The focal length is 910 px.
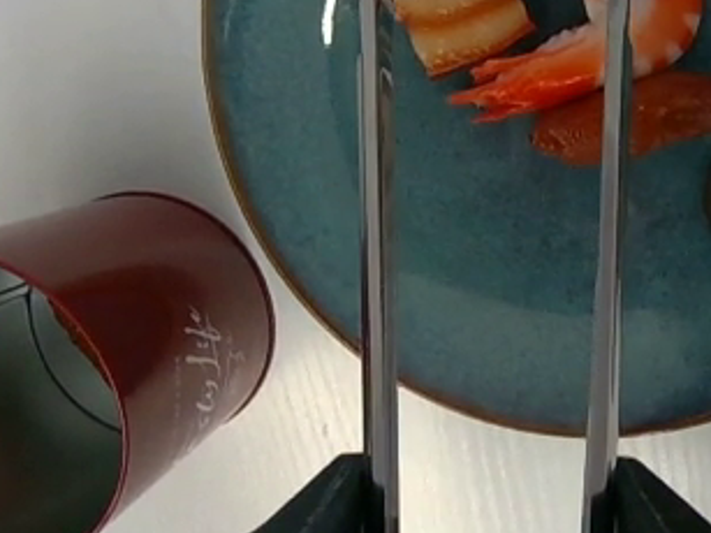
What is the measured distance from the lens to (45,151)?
32.1 centimetres

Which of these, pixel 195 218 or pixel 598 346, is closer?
pixel 598 346

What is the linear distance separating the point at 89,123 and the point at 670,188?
186 mm

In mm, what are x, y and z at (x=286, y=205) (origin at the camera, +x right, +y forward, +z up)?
(-19, 275, 17)

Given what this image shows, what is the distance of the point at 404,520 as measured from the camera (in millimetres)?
314

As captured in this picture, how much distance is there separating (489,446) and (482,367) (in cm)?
4.3

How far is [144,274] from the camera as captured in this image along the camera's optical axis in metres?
0.254

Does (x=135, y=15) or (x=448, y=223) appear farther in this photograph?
(x=135, y=15)

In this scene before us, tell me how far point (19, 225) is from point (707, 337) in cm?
19.2

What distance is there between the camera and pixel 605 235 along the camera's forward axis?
0.262m

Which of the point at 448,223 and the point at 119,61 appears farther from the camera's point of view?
the point at 119,61

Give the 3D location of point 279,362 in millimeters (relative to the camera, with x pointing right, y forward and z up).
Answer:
(-25, 314, -33)

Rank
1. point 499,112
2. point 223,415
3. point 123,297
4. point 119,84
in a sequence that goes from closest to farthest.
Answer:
point 123,297, point 499,112, point 223,415, point 119,84

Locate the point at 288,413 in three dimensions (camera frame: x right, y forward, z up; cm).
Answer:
(-2.3, 31.7, -5.1)

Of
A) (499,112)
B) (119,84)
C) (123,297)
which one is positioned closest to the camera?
(123,297)

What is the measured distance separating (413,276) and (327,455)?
0.079 metres

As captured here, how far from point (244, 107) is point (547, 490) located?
15.5cm

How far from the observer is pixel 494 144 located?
0.271m

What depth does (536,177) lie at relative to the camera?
270mm

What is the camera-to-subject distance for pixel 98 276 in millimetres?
237

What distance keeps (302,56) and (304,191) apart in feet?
0.124

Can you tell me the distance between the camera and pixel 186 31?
11.80 inches

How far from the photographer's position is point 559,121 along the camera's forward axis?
25.3 cm
